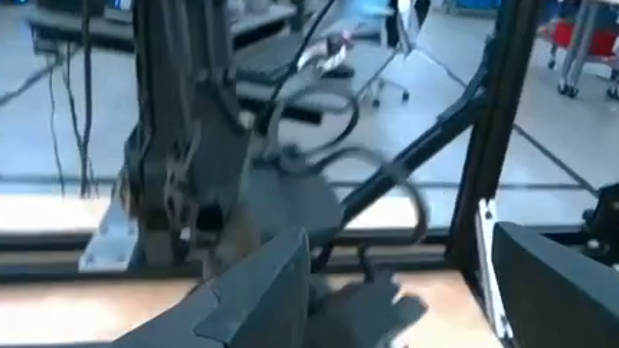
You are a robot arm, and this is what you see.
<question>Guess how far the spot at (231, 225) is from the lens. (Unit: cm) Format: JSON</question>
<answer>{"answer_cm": 29.7}</answer>
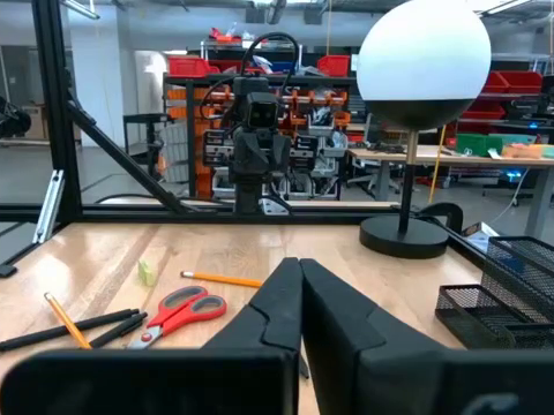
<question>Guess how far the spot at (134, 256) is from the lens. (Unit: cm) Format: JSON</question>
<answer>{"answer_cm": 58.9}</answer>
